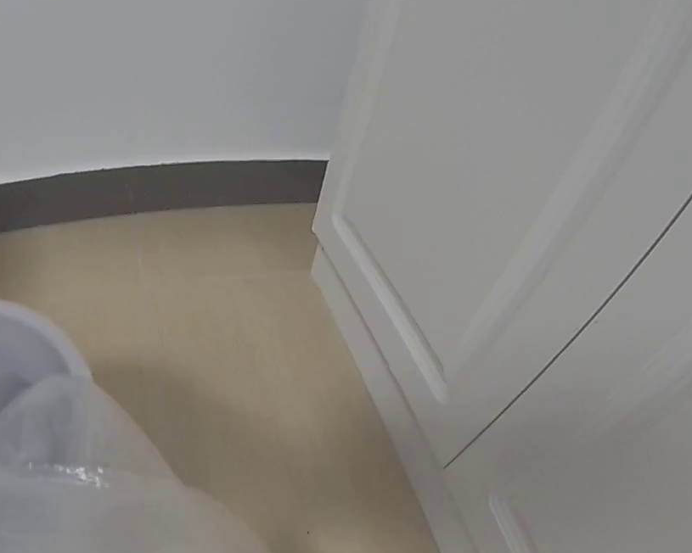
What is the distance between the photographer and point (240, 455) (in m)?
0.45

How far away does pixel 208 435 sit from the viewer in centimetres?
46.1

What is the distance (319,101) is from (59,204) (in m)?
0.47

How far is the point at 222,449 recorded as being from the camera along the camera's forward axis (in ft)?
1.48

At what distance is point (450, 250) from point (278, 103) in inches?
18.53

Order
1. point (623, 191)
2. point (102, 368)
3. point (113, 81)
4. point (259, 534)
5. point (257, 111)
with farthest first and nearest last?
point (257, 111), point (113, 81), point (102, 368), point (259, 534), point (623, 191)

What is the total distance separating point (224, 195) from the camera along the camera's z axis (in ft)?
2.62

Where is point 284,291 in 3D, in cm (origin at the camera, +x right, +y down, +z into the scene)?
(-9.2, 2.1, 67.9)

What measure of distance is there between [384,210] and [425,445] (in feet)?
0.85

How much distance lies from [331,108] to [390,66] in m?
0.34

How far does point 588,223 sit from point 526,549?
25.0 cm

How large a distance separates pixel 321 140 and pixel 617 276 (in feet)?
2.11

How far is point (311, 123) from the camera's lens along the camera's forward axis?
784mm

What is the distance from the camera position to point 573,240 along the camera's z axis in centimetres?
28.1

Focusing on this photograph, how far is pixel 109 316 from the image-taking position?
1.816 feet

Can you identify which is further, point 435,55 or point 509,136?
point 435,55

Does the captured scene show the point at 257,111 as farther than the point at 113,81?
Yes

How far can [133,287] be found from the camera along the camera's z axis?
0.60 m

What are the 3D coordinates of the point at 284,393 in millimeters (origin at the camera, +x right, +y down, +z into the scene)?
(-75, 145, 537)

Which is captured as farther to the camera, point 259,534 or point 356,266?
point 356,266

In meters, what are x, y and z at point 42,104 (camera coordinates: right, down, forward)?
(-0.422, -0.280, 0.557)

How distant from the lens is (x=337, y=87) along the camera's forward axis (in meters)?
0.76

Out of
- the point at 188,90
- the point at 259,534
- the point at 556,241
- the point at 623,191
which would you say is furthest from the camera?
the point at 188,90
